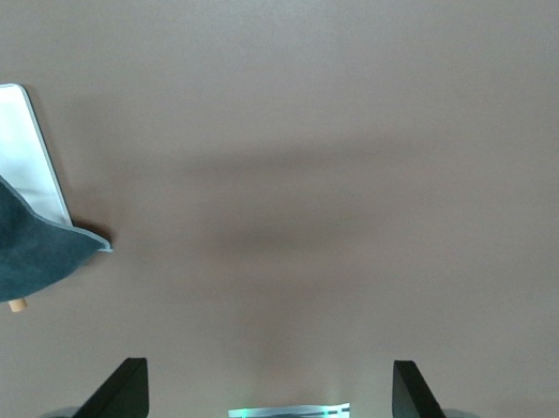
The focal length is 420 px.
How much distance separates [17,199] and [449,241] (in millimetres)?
528

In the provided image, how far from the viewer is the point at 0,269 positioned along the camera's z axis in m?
0.447

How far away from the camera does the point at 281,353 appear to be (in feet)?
2.050

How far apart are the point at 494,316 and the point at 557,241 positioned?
0.141 meters

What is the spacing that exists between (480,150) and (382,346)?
1.046 feet

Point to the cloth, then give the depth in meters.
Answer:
(1, 245), 0.447 meters

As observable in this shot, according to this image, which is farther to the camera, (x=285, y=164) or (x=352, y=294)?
(x=352, y=294)

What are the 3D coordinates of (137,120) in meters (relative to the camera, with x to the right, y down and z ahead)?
(-0.170, -0.106, 0.505)

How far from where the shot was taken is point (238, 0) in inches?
17.97

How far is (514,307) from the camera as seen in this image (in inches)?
23.33

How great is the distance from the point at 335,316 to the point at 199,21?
1.399 ft

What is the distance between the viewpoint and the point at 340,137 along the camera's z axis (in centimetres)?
50.8

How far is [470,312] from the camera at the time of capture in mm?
596

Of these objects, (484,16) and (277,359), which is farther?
(277,359)

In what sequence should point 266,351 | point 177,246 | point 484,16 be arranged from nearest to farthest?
point 484,16 → point 177,246 → point 266,351

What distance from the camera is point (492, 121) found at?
498mm

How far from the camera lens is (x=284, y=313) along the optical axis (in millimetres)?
600

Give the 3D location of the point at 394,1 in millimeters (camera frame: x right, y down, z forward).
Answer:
(128, -230, 453)
